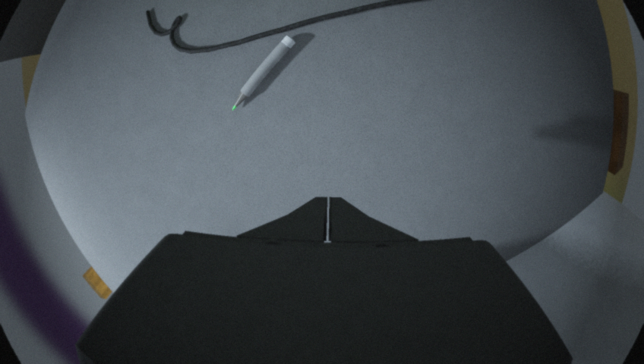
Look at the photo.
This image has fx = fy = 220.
What's the range from the camera to the marker @ 264,69, in millimetres?
196 mm
how far is the spot at 383,0 from the marker @ 264,69 in real life
In millimetres, please.
148 mm
Depth reading at the spot at 181,128, in millimetres?
237 mm
